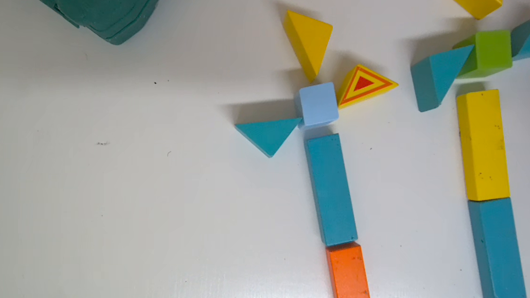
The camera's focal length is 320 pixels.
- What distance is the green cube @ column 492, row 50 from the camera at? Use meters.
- approximately 0.265 m
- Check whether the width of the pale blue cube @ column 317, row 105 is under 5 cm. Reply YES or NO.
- YES
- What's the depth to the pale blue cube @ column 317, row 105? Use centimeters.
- approximately 26.4 cm
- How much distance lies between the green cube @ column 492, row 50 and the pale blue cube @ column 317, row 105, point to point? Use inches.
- approximately 6.0 in
